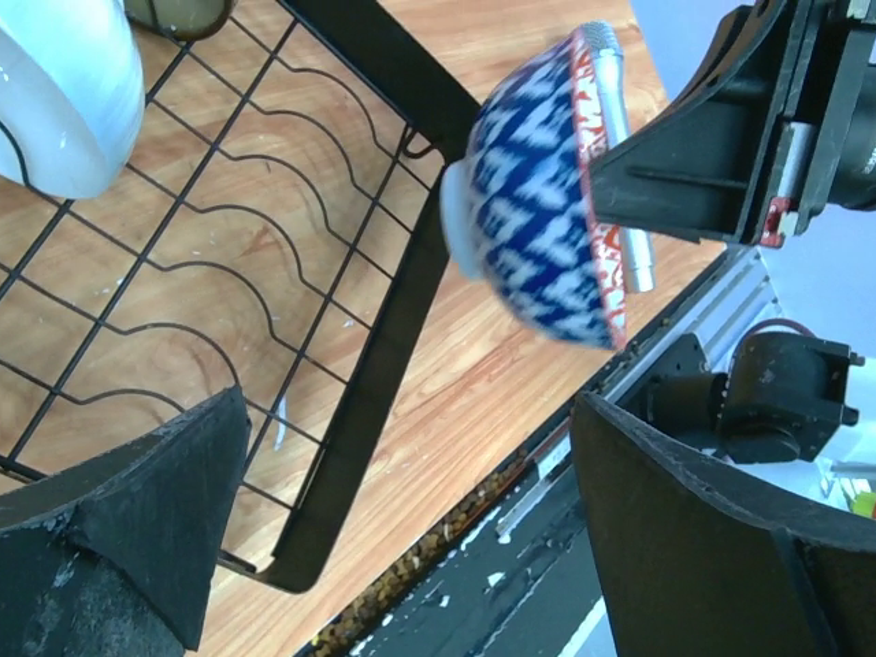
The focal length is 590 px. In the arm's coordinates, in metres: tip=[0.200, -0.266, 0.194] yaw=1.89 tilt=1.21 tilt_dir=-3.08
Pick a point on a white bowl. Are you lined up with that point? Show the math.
White bowl: pixel (39, 58)
Where the gripper would land if lowered vertically: (201, 440)
Error right in the picture ≈ -0.091 m
Error up in the picture ≈ 0.101 m
Picture right, in the arm's axes = (cos(yaw), sin(yaw)) = (cos(1.89), sin(1.89)) = (-0.314, 0.949)
Picture up, in the arm's axes = (-sin(yaw), cos(yaw)) = (-0.949, -0.314)
Move = error right × picture right + error up × picture up = -0.091 × (-0.314, 0.949) + 0.101 × (-0.949, -0.314) = (-0.067, -0.118) m
New position = tip + move = (0.200, -0.266) + (-0.067, -0.118) = (0.133, -0.384) m
Length of the move = √((-0.067)² + (-0.118)²) = 0.136 m
Lined up (within 0.02 m)? 0.136 ≥ 0.02, so no
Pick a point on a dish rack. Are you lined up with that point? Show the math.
Dish rack: pixel (47, 318)
Where the gripper would land if lowered vertically: (201, 440)
Error right in the picture ≈ -0.075 m
Error up in the picture ≈ 0.051 m
Picture right, in the arm's axes = (cos(yaw), sin(yaw)) = (cos(1.89), sin(1.89)) = (-0.314, 0.949)
Picture up, in the arm's axes = (-sin(yaw), cos(yaw)) = (-0.949, -0.314)
Move = error right × picture right + error up × picture up = -0.075 × (-0.314, 0.949) + 0.051 × (-0.949, -0.314) = (-0.025, -0.087) m
New position = tip + move = (0.200, -0.266) + (-0.025, -0.087) = (0.175, -0.353) m
Length of the move = √((-0.025)² + (-0.087)²) = 0.091 m
Lined up (within 0.02 m)? 0.091 ≥ 0.02, so no
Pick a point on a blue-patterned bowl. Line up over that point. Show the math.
Blue-patterned bowl: pixel (530, 242)
Where the gripper would land if lowered vertically: (201, 440)
Error right in the picture ≈ 0.046 m
Error up in the picture ≈ 0.055 m
Picture right, in the arm's axes = (cos(yaw), sin(yaw)) = (cos(1.89), sin(1.89)) = (-0.314, 0.949)
Picture up, in the arm's axes = (-sin(yaw), cos(yaw)) = (-0.949, -0.314)
Move = error right × picture right + error up × picture up = 0.046 × (-0.314, 0.949) + 0.055 × (-0.949, -0.314) = (-0.067, 0.026) m
New position = tip + move = (0.200, -0.266) + (-0.067, 0.026) = (0.133, -0.240) m
Length of the move = √((-0.067)² + 0.026²) = 0.072 m
Lined up to begin with (within 0.02 m)? 0.072 ≥ 0.02, so no
